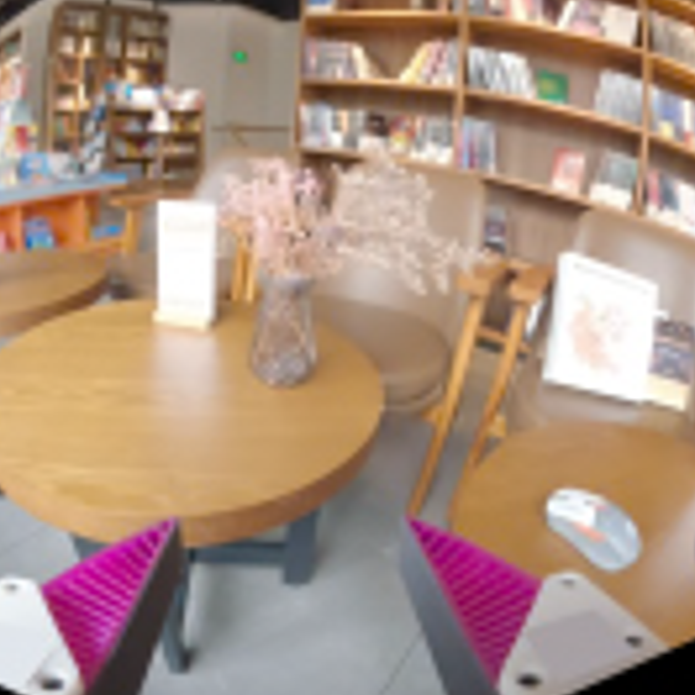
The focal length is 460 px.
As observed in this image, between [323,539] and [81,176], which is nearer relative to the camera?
[323,539]

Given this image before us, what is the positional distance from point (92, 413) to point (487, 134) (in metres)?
1.941

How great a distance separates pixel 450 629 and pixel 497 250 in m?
2.098

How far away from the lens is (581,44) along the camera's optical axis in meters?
1.499

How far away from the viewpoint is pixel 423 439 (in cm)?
152.7

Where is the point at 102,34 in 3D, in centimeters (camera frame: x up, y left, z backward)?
(365.3, 267.7, -379.8)

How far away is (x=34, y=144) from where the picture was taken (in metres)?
2.207

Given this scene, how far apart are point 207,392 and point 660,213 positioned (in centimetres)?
194.1

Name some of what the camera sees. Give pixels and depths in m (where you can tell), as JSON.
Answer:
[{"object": "white upright sign", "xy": [186, 260], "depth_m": 0.734}, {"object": "glass jar", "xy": [286, 318]}, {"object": "round wooden table", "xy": [171, 408], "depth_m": 0.544}, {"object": "grey floor", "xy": [286, 671], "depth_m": 0.724}, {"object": "upright picture card", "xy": [602, 318], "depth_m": 0.949}]

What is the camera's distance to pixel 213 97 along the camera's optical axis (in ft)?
17.095

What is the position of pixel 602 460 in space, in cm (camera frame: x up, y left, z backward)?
(-15.2, -35.7, -55.1)

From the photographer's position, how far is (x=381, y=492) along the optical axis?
125.6 cm

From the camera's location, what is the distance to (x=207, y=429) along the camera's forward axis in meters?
0.516

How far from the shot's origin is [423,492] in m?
1.147

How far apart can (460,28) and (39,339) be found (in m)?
1.989

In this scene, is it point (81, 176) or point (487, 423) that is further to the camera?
point (81, 176)

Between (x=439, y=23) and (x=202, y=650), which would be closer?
(x=202, y=650)

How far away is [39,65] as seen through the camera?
3.485 m
